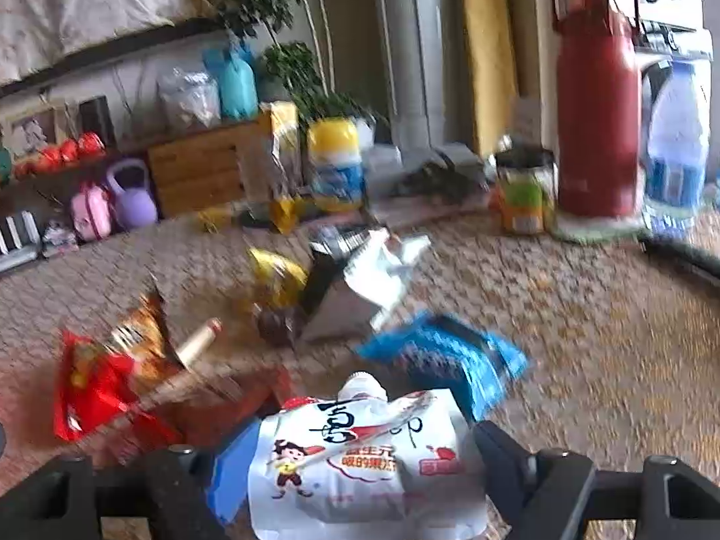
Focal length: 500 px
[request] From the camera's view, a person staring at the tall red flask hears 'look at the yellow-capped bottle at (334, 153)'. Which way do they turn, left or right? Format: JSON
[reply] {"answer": "left"}
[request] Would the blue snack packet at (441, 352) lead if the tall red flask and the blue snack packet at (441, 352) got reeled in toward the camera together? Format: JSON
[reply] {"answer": "yes"}
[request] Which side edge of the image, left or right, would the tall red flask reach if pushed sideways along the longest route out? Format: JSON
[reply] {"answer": "left"}
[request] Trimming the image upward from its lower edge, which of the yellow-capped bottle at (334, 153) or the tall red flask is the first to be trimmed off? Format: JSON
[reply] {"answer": "the yellow-capped bottle"}
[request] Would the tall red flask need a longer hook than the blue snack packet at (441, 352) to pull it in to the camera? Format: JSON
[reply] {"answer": "yes"}
